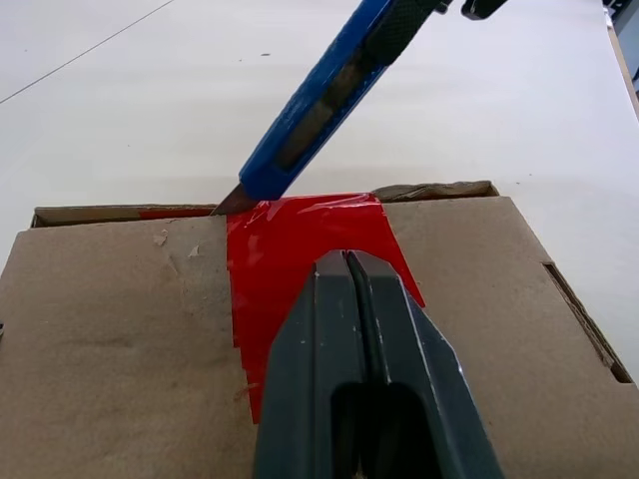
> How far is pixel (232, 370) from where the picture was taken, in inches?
3.4in
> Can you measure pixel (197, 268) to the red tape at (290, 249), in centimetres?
2.5cm
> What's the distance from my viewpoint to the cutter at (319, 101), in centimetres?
9.5cm
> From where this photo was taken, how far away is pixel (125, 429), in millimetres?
80mm
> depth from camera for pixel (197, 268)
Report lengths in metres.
0.103m
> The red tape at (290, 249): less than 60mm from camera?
Nope
